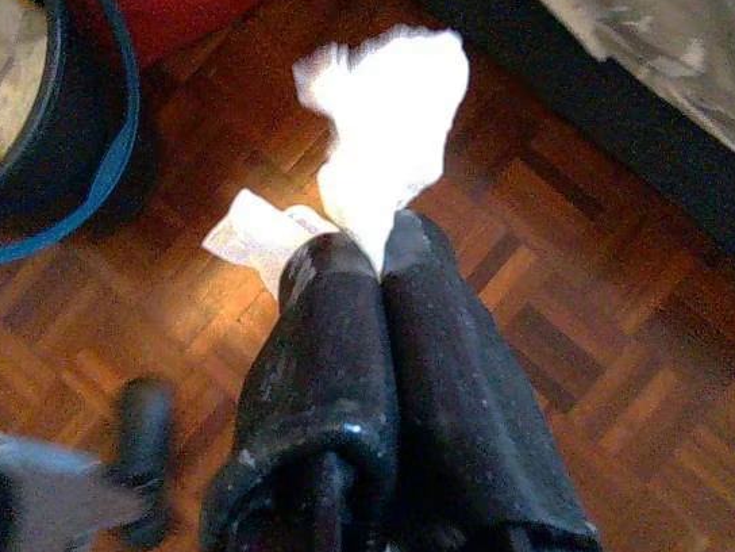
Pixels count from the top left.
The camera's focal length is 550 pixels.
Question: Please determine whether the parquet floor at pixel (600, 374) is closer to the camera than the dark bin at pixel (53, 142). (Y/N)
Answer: N

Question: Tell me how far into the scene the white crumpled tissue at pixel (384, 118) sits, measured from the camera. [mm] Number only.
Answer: 91

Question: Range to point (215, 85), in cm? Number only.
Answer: 68.3

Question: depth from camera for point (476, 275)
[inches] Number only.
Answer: 28.0

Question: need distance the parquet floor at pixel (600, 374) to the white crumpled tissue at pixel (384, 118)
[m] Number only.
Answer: 0.701

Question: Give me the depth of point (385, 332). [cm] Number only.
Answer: 6.1

